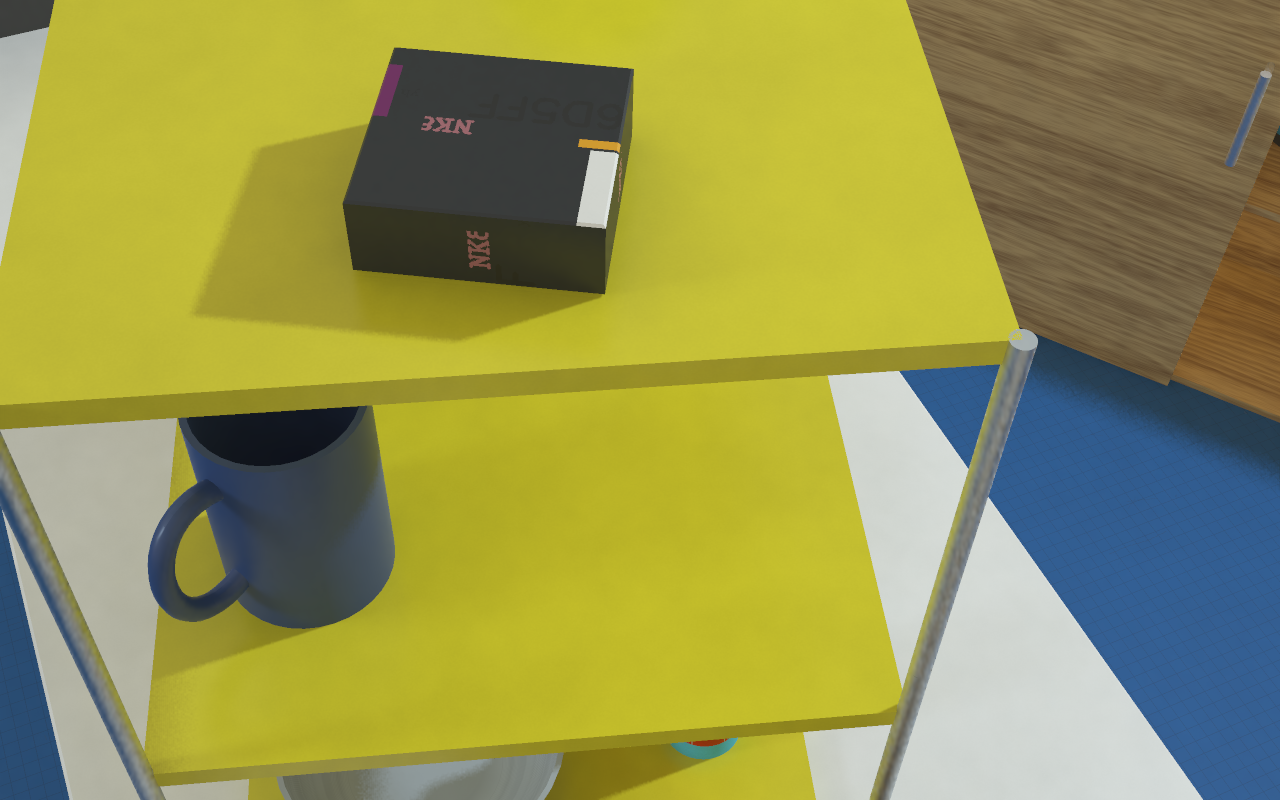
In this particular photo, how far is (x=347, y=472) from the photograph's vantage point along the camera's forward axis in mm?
609

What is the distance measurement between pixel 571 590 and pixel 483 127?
0.26 m

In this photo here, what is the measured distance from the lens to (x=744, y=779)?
2.873 ft

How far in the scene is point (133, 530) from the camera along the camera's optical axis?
983 millimetres

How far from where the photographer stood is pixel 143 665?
924mm

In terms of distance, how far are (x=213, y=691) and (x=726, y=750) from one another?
1.084 ft

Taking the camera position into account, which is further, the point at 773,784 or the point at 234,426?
the point at 773,784

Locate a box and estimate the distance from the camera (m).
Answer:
[492,171], 0.477 m

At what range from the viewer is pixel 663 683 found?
657 millimetres

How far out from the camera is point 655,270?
0.49 meters

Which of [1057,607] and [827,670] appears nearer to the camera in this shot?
[827,670]

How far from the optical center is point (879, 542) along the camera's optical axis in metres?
0.99

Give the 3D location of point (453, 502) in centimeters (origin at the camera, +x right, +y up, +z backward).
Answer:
(-8.3, -4.5, -71.2)

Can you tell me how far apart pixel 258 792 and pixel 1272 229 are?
1534 millimetres

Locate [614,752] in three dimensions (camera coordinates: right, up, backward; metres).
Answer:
(-0.014, -0.194, -0.884)

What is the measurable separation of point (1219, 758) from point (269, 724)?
1.22m

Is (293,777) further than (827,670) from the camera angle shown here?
Yes

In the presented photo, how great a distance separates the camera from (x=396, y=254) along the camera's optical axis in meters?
0.48
